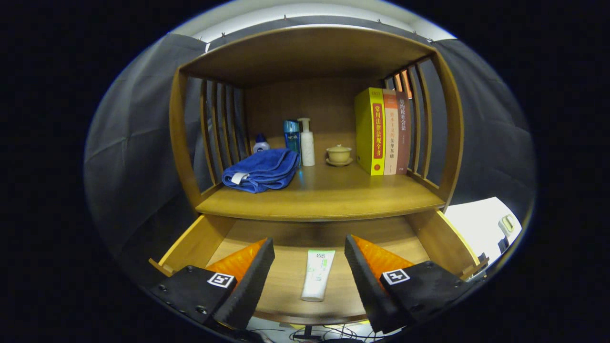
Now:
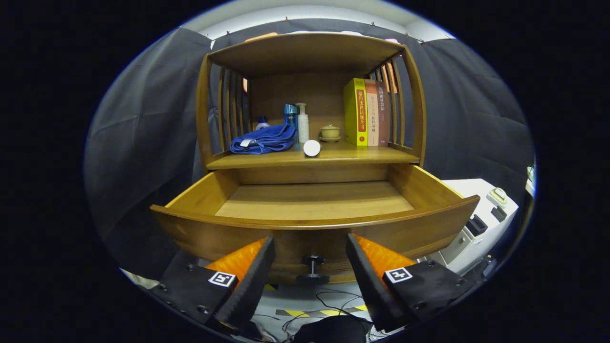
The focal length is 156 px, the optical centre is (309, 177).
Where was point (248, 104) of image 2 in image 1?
[243, 118]
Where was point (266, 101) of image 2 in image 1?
[264, 114]
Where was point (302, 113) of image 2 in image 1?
[305, 131]
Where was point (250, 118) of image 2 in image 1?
[247, 136]
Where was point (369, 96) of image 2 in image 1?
[387, 112]
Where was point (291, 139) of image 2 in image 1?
[291, 171]
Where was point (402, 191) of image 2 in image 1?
[419, 232]
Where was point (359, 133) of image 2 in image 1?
[374, 160]
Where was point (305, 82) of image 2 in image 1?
[309, 90]
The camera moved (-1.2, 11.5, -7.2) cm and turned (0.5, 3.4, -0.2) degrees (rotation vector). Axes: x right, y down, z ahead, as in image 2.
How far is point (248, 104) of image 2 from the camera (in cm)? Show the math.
In image 1: (243, 118)
Lens distortion: too large to triangulate
Depth by eye: about 55.5 cm
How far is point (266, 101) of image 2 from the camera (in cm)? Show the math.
In image 1: (264, 114)
Lens distortion: too large to triangulate
Depth by eye: about 57.7 cm
